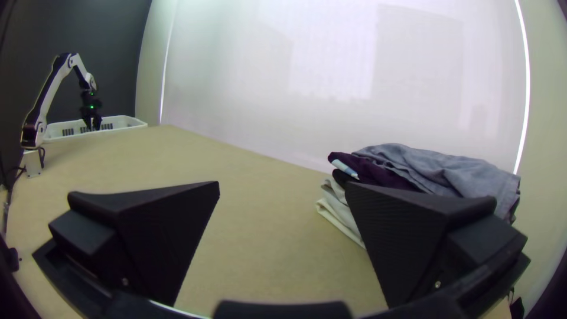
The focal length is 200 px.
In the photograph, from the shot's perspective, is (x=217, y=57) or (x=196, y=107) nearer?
(x=217, y=57)

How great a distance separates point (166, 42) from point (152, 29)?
34.8cm

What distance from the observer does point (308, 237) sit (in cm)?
28.8

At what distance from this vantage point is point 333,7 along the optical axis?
2.033 feet

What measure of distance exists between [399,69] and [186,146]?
29.33 inches

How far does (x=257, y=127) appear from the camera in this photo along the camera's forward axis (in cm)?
82.2

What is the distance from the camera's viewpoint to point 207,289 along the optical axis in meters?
0.164

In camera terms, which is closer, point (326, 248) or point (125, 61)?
point (326, 248)

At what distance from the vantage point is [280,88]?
754mm

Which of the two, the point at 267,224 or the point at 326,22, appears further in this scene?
the point at 326,22

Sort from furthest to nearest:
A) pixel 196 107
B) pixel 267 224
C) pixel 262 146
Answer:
1. pixel 196 107
2. pixel 262 146
3. pixel 267 224

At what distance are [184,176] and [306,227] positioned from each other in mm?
293

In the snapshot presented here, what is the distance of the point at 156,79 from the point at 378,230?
1.526 meters

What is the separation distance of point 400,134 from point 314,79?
0.349 metres

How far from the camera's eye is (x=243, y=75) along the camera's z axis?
2.717 feet

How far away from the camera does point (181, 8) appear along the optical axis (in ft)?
3.326

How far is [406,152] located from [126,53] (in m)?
1.922

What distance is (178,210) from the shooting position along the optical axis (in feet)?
0.221

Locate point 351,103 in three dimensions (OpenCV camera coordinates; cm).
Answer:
(22.4, -10.7, 64.3)

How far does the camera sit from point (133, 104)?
1417 millimetres

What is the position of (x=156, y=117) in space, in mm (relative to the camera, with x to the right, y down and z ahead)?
(-905, -125, 1230)

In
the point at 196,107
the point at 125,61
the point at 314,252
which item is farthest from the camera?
the point at 125,61

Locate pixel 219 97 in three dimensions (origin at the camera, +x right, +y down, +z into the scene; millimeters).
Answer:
(-301, -179, 903)
